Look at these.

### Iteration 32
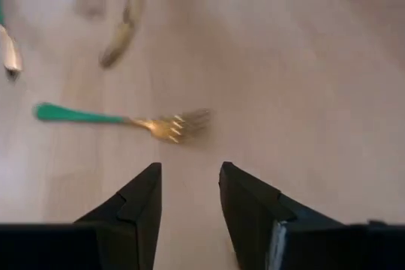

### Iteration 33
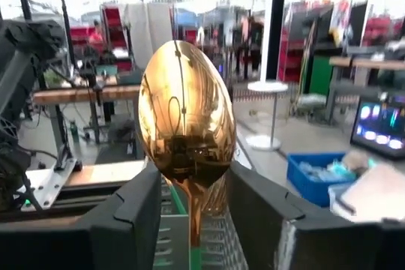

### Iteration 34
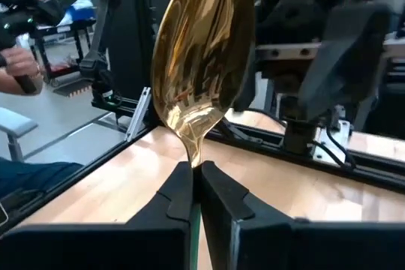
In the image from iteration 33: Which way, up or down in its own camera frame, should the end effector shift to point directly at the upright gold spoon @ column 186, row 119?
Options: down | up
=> up
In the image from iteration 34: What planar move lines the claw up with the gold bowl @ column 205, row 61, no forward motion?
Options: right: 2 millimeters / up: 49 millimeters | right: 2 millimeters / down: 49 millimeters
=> right: 2 millimeters / up: 49 millimeters
